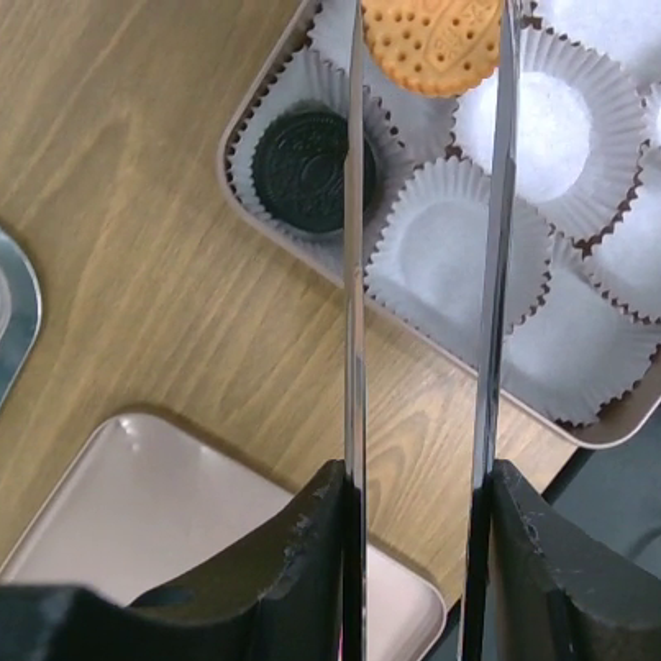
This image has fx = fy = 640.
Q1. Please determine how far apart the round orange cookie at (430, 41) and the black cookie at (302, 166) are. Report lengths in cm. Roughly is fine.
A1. 8 centimeters

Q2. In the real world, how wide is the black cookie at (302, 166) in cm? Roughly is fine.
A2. 3 centimeters

